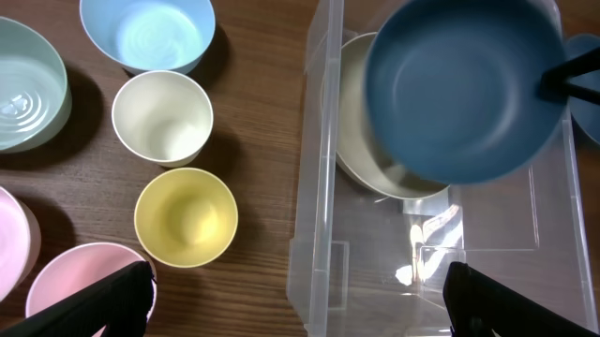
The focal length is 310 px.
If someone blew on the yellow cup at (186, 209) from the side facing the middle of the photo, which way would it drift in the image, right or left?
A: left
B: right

A

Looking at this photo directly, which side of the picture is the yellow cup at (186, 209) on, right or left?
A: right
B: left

B

